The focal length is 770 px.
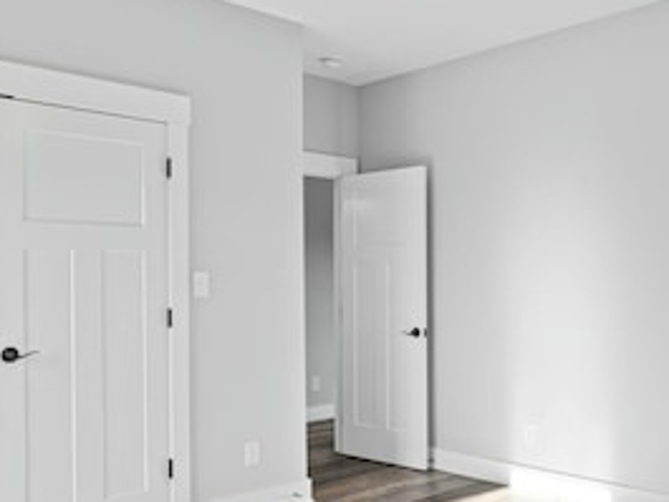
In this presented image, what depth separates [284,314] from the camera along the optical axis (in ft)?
14.6

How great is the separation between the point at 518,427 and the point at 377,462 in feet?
3.94

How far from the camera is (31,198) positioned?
365cm

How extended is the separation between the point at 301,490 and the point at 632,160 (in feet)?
8.62

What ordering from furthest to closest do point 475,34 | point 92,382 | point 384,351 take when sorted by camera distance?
point 384,351 > point 475,34 > point 92,382

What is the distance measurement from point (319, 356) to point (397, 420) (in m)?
2.14

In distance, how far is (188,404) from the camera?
4.04 meters

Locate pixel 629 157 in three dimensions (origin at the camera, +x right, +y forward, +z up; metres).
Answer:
(1.64, 4.03, 0.52)

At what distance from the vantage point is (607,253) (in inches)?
163

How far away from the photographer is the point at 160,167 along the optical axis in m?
4.00

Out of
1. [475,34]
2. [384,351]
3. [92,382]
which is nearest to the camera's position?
[92,382]

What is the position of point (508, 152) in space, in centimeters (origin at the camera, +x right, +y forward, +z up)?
(110, 470, 61)

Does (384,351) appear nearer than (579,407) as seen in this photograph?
No

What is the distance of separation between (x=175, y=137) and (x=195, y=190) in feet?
0.94

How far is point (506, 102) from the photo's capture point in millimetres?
4715

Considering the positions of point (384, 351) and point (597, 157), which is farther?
point (384, 351)

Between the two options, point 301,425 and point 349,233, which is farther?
point 349,233

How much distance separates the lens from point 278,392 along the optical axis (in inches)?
173

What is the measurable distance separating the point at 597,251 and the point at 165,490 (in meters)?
2.60

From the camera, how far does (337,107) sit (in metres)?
5.72

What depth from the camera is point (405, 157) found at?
212 inches

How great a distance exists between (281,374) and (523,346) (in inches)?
57.6

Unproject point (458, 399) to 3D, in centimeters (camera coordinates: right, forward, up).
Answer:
(84, 502, -99)
